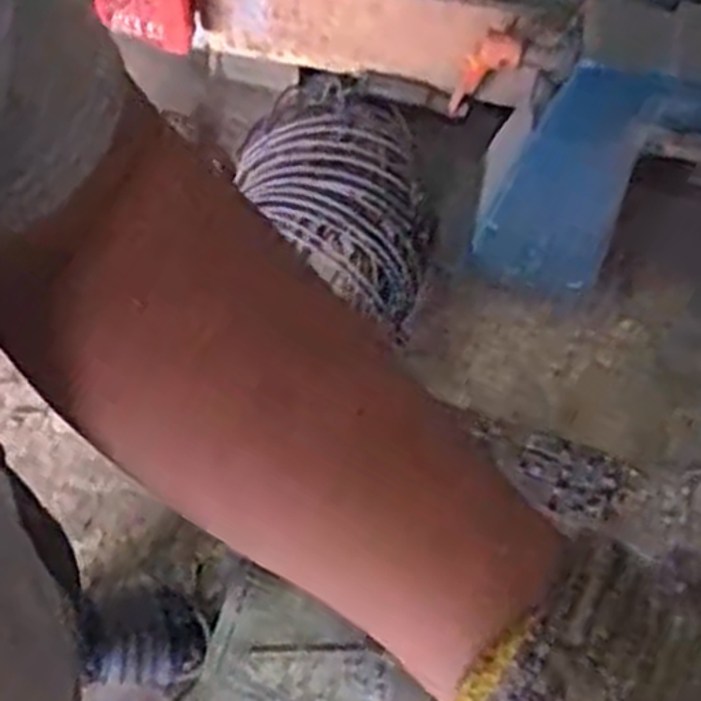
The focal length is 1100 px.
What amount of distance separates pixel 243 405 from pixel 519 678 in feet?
0.36

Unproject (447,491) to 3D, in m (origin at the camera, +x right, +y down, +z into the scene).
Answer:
(0.028, 0.040, 0.321)

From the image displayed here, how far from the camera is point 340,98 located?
56.97 inches

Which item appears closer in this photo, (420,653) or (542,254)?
(420,653)

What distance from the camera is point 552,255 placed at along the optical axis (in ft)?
4.41

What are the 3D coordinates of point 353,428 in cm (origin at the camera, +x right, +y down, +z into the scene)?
(0.0, 2.3, 32.7)

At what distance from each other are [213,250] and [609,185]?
0.97 m

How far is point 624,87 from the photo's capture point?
3.618 ft

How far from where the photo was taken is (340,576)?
0.33m

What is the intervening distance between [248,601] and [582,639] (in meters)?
0.16

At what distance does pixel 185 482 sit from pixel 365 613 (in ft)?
0.22

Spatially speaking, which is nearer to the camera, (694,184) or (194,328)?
(194,328)

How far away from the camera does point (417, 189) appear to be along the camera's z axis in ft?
4.44

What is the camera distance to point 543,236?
1.33m

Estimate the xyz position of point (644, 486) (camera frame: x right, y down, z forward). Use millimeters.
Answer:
(110, 51, 428)

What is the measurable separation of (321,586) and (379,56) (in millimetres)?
1110

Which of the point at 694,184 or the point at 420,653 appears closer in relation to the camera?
the point at 420,653

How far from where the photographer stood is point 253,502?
0.33m

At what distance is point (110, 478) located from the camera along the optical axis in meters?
1.31

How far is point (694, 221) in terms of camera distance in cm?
151.2

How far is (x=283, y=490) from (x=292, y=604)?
9.0 centimetres
